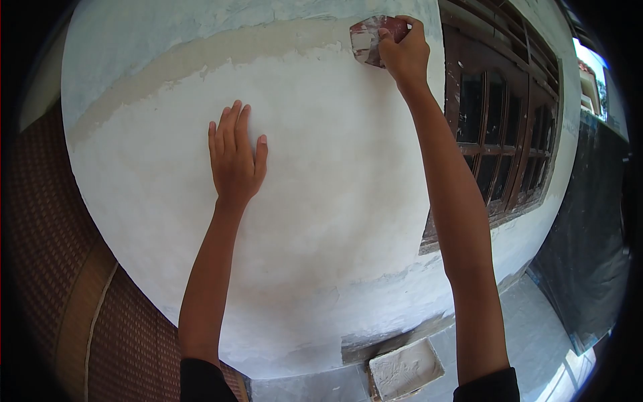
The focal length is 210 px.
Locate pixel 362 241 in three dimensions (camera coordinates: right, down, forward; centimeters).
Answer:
(10.0, 8.6, 48.3)

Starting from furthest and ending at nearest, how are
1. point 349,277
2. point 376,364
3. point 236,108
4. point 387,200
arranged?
point 376,364, point 349,277, point 387,200, point 236,108

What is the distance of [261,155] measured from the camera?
0.31 meters

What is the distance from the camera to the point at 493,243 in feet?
2.16

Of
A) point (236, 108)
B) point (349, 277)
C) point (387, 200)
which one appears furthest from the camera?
point (349, 277)

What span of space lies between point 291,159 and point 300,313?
50.0cm

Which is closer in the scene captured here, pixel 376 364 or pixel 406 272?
pixel 406 272

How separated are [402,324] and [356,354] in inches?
14.84

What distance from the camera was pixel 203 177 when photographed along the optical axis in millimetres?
315

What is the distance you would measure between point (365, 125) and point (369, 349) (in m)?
1.25

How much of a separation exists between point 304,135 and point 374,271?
16.54 inches

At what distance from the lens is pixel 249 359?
0.83 m

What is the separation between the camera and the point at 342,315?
671mm

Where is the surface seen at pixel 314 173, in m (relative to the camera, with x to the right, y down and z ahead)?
(-0.012, -0.059, 0.373)

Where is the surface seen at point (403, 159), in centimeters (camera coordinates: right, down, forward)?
(17.1, -9.6, 39.3)

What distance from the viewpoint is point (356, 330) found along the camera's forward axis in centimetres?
78.1

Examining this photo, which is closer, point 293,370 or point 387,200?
point 387,200

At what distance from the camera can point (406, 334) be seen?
100.3 centimetres

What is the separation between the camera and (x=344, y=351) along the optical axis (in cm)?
93.6

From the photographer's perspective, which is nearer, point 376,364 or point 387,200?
point 387,200

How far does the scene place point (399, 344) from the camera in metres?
1.07

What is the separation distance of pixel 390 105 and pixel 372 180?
155mm

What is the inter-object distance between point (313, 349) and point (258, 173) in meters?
0.93
